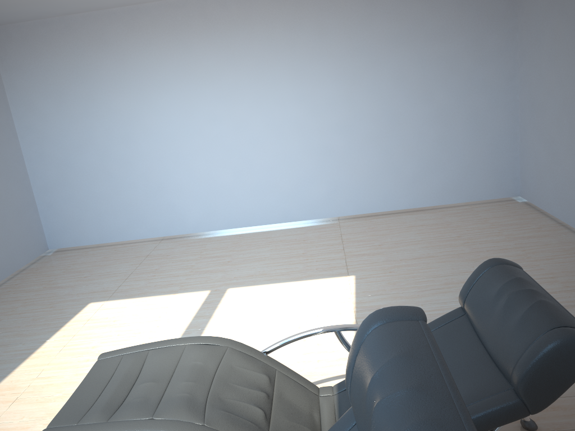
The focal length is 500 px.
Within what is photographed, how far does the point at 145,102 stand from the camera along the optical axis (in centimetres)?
624

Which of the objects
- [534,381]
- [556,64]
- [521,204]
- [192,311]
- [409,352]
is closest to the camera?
[409,352]

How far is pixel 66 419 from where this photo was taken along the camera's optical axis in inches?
77.1

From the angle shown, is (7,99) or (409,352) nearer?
(409,352)

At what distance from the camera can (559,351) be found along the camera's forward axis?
159 centimetres

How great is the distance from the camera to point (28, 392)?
11.4 feet

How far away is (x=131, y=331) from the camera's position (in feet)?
13.7

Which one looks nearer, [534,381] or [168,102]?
[534,381]

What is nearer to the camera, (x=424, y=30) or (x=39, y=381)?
(x=39, y=381)

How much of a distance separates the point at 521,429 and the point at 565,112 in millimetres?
3540

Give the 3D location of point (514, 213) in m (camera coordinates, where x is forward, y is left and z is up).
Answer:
(5.82, -2.65, 0.02)

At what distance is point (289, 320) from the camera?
3.99 meters

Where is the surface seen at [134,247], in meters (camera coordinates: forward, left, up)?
(6.53, 2.01, -0.42)

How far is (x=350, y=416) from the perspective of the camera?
4.43 feet

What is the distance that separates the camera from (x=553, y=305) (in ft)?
5.95

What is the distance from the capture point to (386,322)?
1246 millimetres

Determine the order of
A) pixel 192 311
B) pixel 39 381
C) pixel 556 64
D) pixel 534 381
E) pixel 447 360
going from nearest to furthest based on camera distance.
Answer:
pixel 534 381 → pixel 447 360 → pixel 39 381 → pixel 192 311 → pixel 556 64

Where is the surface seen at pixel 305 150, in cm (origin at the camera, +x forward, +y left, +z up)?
(630, -23, 82)

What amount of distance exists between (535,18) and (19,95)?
615cm

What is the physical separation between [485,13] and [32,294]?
5968 mm

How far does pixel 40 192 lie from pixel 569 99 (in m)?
6.34

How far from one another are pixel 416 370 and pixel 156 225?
19.7 feet

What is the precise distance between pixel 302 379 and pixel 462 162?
15.1 feet
